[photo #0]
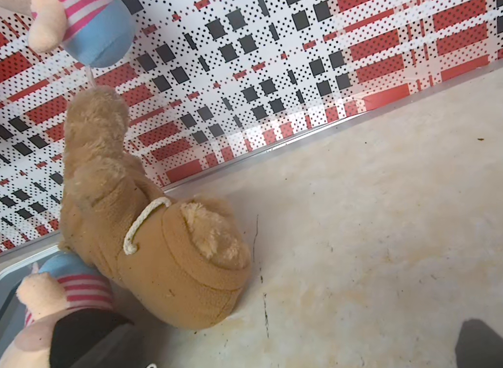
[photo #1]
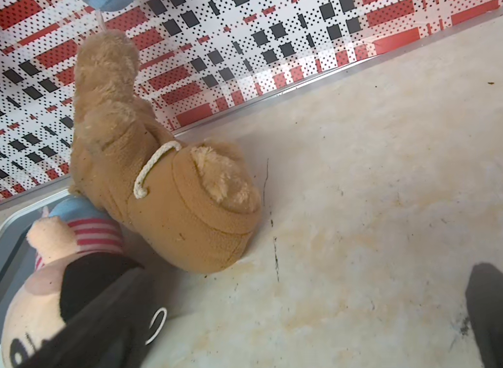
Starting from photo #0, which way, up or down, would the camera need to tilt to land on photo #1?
down
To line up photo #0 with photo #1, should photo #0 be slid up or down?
up
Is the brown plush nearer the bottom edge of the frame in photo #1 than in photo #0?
no
